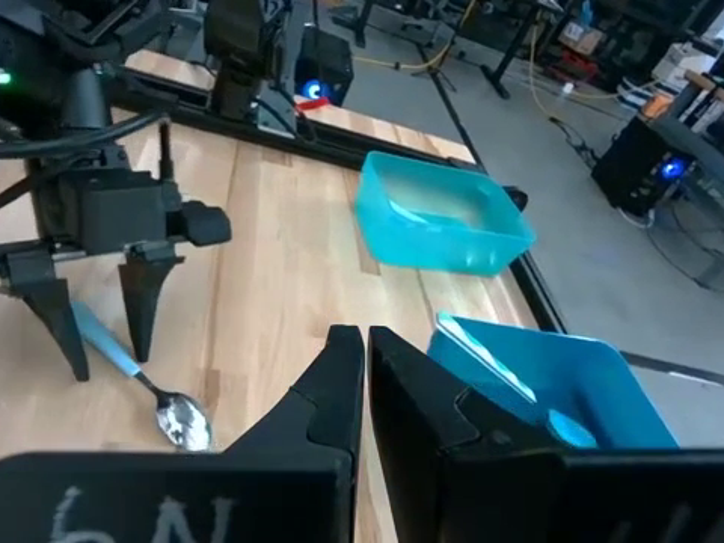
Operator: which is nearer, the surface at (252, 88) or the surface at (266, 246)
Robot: the surface at (266, 246)
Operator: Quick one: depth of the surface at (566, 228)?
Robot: 280.8 centimetres
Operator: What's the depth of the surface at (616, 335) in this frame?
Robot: 219.7 centimetres
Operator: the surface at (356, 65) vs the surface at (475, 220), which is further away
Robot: the surface at (356, 65)
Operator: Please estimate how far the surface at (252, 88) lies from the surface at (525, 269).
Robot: 38.9 centimetres
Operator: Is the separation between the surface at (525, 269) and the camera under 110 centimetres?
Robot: yes
